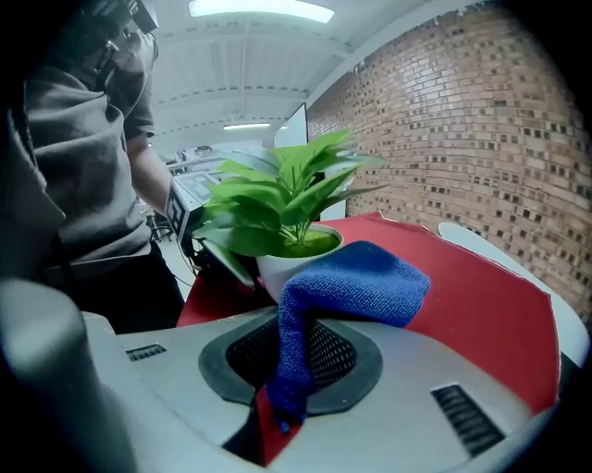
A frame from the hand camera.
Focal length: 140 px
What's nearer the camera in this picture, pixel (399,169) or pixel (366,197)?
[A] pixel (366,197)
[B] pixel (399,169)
[B] pixel (399,169)
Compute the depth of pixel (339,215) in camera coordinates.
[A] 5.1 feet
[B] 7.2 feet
[B] 7.2 feet
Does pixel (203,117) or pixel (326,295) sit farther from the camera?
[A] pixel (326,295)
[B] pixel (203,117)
[B] pixel (203,117)
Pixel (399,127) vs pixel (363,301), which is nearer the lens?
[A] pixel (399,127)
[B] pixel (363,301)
[B] pixel (363,301)
